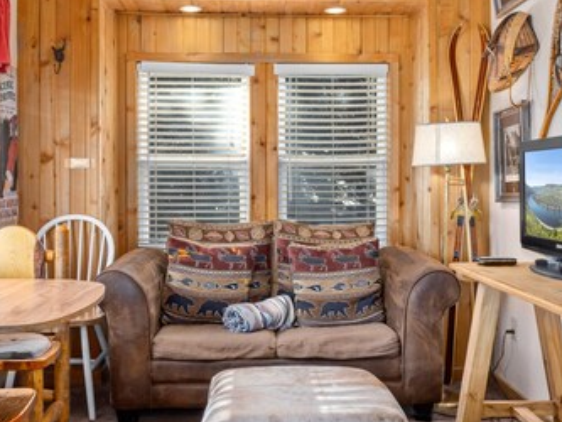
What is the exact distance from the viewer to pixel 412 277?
131 inches

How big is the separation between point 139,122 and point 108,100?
0.31m

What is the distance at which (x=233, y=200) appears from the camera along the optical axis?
4372mm

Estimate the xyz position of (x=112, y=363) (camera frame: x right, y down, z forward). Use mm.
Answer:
(-804, 726, 3197)

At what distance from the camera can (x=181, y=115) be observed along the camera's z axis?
14.2ft

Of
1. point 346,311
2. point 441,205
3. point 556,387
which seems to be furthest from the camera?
point 441,205

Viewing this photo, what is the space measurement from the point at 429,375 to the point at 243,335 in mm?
905

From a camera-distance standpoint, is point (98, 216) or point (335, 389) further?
point (98, 216)

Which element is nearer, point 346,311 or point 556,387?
point 556,387

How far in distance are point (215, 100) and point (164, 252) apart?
1.04 metres

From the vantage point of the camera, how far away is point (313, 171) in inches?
173

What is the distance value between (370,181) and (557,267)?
197 cm

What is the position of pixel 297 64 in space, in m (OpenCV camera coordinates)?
(0.10, -0.92, 4.33)

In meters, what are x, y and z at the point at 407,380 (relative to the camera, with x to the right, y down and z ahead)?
(0.60, 0.81, 3.30)

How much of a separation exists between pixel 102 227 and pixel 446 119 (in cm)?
210

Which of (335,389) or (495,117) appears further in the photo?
(495,117)

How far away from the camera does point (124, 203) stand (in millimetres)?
4296

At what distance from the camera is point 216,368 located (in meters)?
3.24

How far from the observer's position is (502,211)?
3.84 meters

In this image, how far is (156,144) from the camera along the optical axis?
4.31 meters

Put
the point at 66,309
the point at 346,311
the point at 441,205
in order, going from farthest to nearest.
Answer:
1. the point at 441,205
2. the point at 346,311
3. the point at 66,309

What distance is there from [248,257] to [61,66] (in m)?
1.60

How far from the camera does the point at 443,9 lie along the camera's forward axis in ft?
13.3
